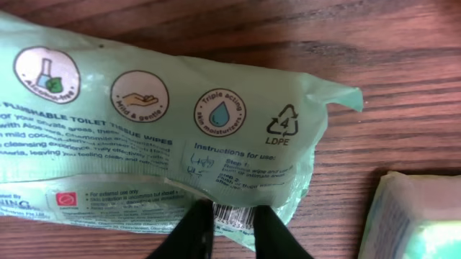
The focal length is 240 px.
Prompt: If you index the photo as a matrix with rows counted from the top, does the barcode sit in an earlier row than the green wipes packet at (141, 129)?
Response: no

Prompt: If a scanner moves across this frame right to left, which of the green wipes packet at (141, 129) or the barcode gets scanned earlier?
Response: the barcode

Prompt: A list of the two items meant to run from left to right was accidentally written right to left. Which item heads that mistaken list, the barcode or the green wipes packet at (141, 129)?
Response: the barcode

